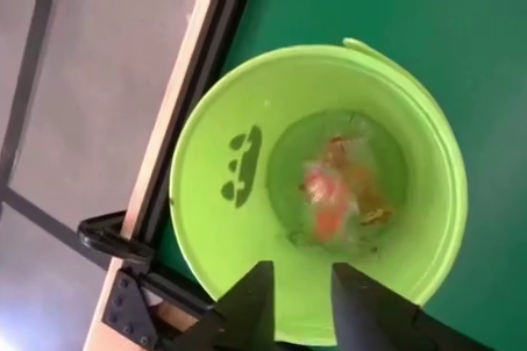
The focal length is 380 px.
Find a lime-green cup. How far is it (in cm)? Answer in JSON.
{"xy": [298, 81], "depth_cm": 21.4}
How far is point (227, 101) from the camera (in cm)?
20.0
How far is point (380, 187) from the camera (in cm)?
27.1
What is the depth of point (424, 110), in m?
0.16
